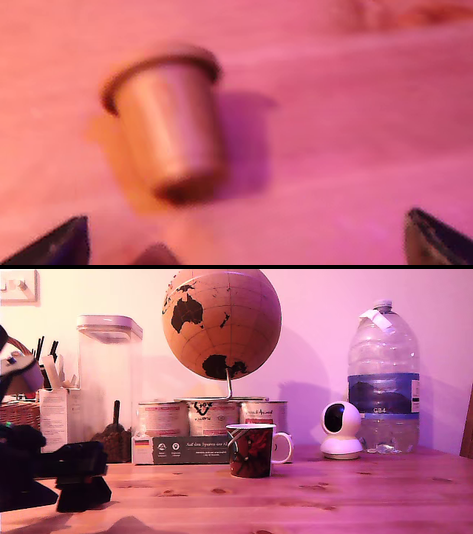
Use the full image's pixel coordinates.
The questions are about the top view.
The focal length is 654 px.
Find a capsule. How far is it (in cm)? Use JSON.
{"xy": [166, 120], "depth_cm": 14.7}
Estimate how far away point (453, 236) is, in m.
0.115
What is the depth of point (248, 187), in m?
0.162
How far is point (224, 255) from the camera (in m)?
0.150
